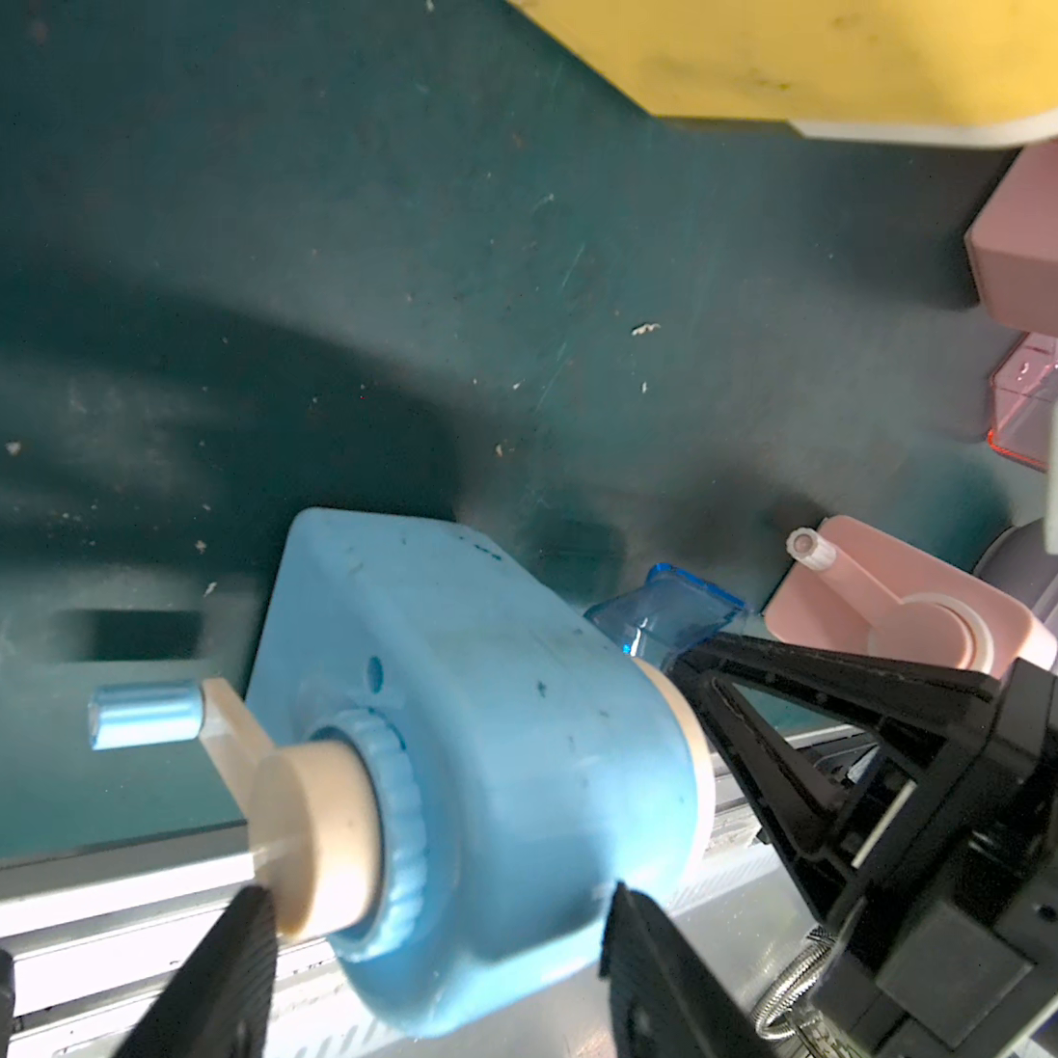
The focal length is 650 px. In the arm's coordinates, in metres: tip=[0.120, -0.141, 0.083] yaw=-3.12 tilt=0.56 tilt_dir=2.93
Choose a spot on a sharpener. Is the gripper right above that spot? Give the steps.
Sharpener: pixel (488, 741)
Spot straight below the gripper: (445, 932)
Error right in the picture ~ 0.011 m
Error up in the picture ~ 0.027 m
Picture right, in the arm's axes = (cos(yaw), sin(yaw)) = (cos(-3.12), sin(-3.12)) = (-1.000, -0.022)
Picture up, in the arm's axes = (-sin(yaw), cos(yaw)) = (0.022, -1.000)
Move = error right * picture right + error up * picture up = 0.011 * (-1.000, -0.022) + 0.027 * (0.022, -1.000) = (-0.010, -0.027) m
Target = tip + move = (0.120, -0.141) + (-0.010, -0.027) = (0.110, -0.168) m
Distance to move = sqrt((-0.010)**2 + (-0.027)**2) = 0.029 m
Lined up (within 0.02 m)? 0.029 >= 0.02, so no
